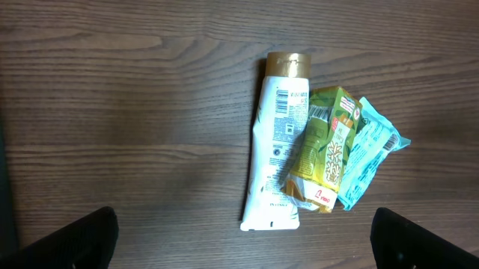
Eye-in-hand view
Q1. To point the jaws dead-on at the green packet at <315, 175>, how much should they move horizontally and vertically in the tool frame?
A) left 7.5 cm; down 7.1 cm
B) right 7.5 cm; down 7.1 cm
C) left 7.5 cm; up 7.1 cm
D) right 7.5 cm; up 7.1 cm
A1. B

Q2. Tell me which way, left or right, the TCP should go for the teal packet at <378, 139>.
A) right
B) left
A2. A

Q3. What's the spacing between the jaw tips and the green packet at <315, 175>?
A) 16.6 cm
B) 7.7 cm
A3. A

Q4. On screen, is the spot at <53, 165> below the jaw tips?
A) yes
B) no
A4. B

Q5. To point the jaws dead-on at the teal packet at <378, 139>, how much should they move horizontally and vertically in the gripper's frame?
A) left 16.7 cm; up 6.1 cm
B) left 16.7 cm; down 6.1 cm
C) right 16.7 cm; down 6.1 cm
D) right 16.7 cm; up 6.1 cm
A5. C

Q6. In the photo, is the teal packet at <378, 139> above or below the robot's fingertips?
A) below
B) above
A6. B

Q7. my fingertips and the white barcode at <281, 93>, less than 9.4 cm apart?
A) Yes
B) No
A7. B

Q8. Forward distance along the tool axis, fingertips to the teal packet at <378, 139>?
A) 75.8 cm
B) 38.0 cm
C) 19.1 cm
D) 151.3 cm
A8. C

